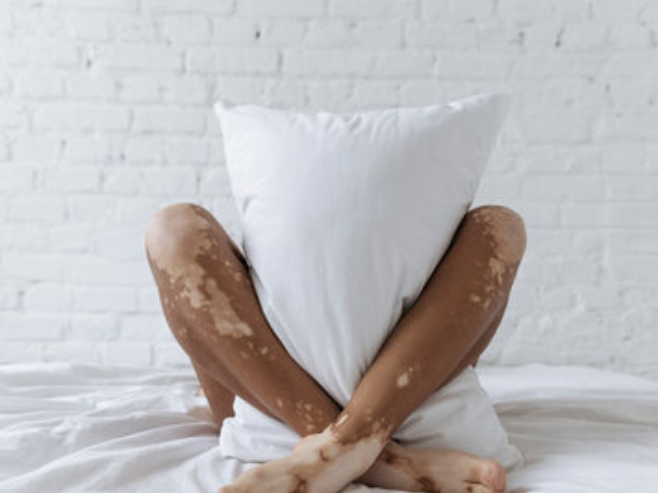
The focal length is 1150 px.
Estimate the distance from the camera to the white pillow at x=356, y=247. I need it in m.
Answer: 1.89
Estimate the camera's range to the spot at pixel x=451, y=162. I need it in m.
Answer: 2.00
Looking at this photo, what's the depth of the spot at pixel x=314, y=167? I need it in m.
Answer: 1.94
Give the depth of the spot at pixel x=264, y=219 relative to the camera. I need it in m.
Answer: 1.95
Let me know the depth of the spot at pixel x=473, y=317. I need it in m.
Answer: 1.90
Find the distance between the spot at pixel x=451, y=162 and the white pillow at x=356, y=247. I need it in m.
Answer: 0.25
How much is the distance from the spot at pixel x=314, y=167 to the spot at pixel x=264, y=219? I need it in m.
Answer: 0.12
